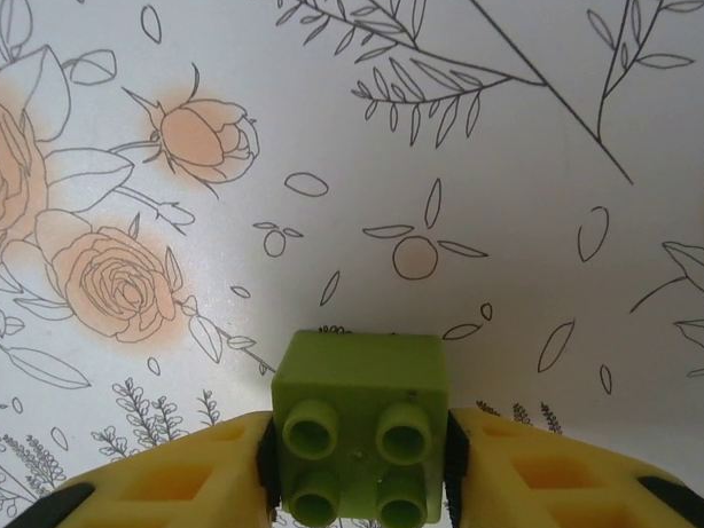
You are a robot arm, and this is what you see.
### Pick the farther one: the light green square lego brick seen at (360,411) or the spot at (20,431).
the spot at (20,431)

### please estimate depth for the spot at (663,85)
7.5 cm

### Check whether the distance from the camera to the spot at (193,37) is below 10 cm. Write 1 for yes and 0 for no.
1

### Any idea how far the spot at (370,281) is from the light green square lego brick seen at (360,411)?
2.6 cm

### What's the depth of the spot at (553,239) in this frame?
8.5 cm

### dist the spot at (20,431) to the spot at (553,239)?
13.6 cm

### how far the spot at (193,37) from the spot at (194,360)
6.7 cm

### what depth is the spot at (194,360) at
10.3 cm

